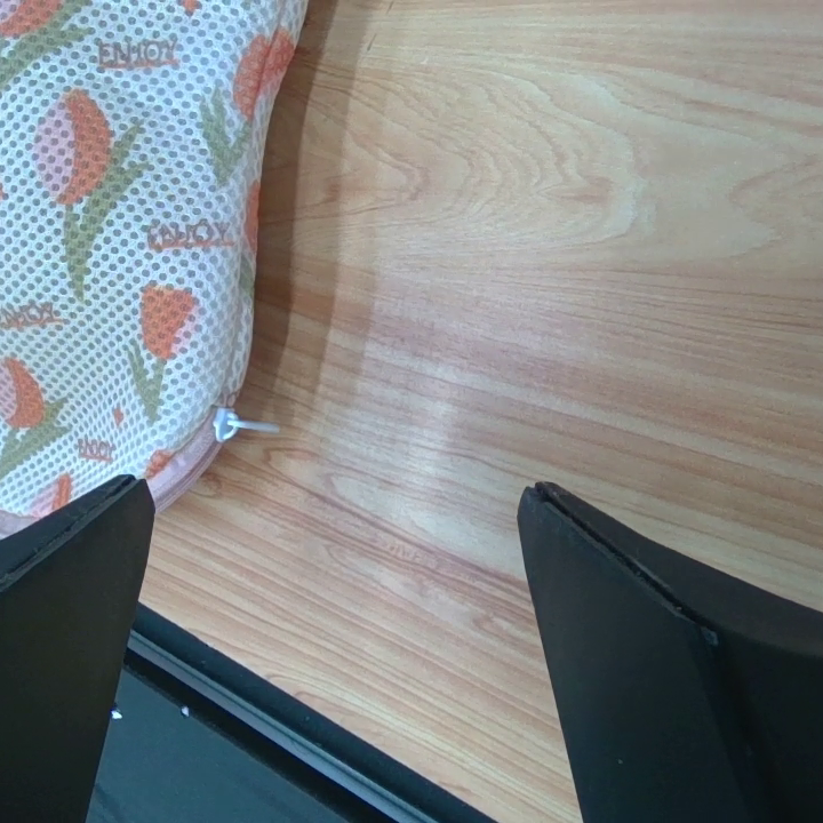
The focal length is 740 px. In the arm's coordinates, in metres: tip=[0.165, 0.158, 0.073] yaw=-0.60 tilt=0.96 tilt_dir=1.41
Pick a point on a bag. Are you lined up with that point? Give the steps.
Bag: at (50, 258)
Going straight down, the gripper lands at: (456, 461)
Offset right in the image ≈ -0.098 m
Offset up in the image ≈ 0.058 m
Image right, in the arm's axes = (cos(yaw), sin(yaw)) = (cos(-0.60), sin(-0.60)) = (0.825, -0.565)
Image up, in the arm's axes = (-sin(yaw), cos(yaw)) = (0.565, 0.825)
Move = offset right * image right + offset up * image up = -0.098 * (0.825, -0.565) + 0.058 * (0.565, 0.825) = (-0.048, 0.103) m
New position = tip + move = (0.165, 0.158) + (-0.048, 0.103) = (0.117, 0.261) m
Length of the move = sqrt((-0.048)^2 + 0.103^2) = 0.114 m
Lined up (within 0.02 m)? 0.114 >= 0.02, so no
